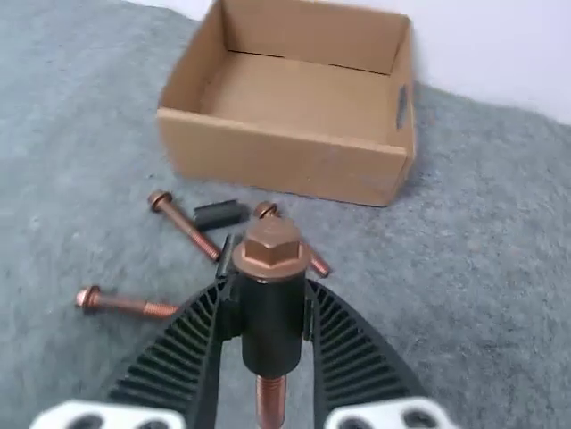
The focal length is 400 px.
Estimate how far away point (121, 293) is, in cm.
28.5
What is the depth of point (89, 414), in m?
0.071
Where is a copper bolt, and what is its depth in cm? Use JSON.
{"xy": [159, 200], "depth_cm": 31.4}
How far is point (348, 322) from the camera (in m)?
0.105
